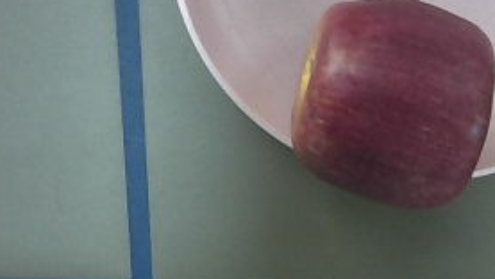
The real-world width of the dark red apple at (395, 86) is close to 6.7 centimetres.
